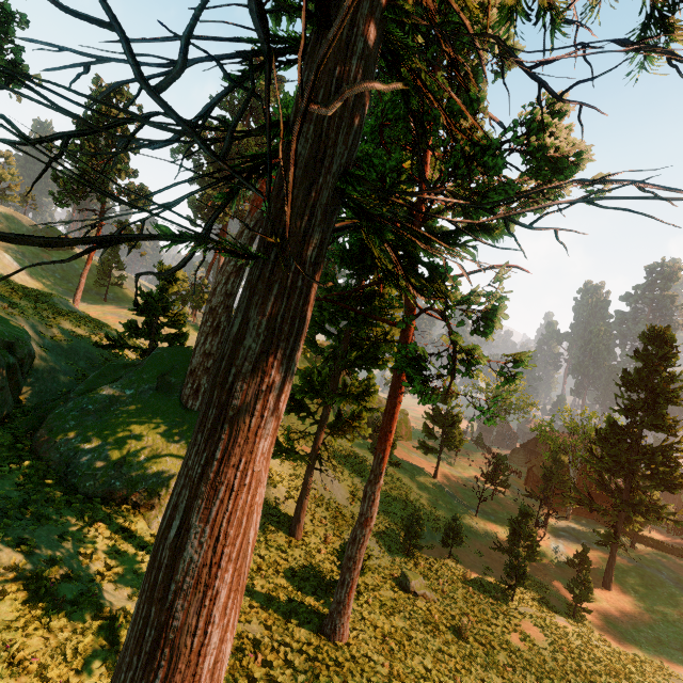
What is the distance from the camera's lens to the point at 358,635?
14.3 m

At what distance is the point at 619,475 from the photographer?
31.7 metres

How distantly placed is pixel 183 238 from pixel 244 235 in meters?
15.4

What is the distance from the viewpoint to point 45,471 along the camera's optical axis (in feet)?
44.5

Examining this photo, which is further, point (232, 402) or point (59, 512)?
point (59, 512)

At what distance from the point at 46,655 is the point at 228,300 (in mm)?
14819

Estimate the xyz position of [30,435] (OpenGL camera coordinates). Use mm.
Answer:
(-13465, -4088, -14781)

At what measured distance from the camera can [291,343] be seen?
5.89 meters

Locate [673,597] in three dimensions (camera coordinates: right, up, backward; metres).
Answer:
(30.91, -23.76, -31.75)

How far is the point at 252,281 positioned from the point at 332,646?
14.7m

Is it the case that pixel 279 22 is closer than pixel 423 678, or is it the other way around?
pixel 423 678

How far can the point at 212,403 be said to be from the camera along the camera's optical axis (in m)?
5.63

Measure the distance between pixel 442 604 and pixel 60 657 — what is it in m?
18.5

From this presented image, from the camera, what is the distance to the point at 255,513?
19.1 feet

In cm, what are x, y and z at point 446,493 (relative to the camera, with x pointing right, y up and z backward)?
(1225, -1772, -3978)

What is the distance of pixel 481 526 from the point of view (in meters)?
36.3

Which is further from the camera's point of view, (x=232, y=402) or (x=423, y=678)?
(x=423, y=678)

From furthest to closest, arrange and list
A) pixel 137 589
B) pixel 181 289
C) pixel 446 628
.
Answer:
1. pixel 181 289
2. pixel 446 628
3. pixel 137 589

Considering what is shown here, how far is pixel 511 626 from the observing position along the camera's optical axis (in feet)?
66.2

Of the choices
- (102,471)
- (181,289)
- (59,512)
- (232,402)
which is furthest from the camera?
(181,289)

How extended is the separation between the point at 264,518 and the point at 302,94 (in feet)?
70.1

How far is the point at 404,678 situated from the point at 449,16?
2343cm

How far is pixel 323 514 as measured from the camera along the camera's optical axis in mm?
23234
